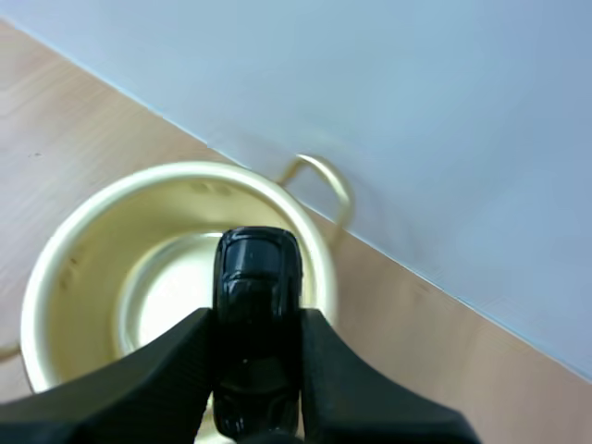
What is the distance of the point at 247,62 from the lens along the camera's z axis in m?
0.20

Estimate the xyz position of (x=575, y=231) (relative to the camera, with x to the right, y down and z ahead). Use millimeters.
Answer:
(121, 3, 154)

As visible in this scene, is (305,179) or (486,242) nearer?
(486,242)

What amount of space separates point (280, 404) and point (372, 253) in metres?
0.19

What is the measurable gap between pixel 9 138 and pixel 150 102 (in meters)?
0.13

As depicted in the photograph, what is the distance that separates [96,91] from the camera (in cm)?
35.0

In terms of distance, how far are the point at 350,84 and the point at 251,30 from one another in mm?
58

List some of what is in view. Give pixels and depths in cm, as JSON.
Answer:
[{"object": "small black toy car", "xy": [257, 273], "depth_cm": 10.6}]

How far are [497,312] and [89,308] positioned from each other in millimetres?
272

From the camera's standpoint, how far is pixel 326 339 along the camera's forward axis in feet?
0.31

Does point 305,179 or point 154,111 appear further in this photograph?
point 154,111

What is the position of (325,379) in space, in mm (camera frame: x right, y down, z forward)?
(5, 30, 70)

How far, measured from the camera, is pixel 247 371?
107 mm

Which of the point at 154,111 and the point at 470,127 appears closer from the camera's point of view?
the point at 470,127

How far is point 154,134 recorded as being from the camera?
329 millimetres

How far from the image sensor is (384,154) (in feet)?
0.62

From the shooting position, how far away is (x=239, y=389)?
0.11m

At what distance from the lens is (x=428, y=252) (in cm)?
24.1
